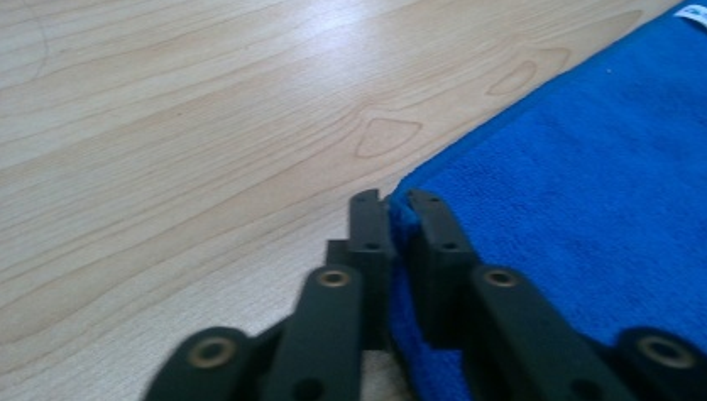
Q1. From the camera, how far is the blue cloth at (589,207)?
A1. approx. 12.0 cm

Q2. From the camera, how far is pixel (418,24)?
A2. approx. 17.5 cm

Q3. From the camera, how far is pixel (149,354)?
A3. approx. 9.4 cm

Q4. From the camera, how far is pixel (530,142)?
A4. approx. 13.7 cm

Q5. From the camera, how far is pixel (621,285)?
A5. approx. 10.2 cm

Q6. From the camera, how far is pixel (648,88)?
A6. approx. 16.9 cm

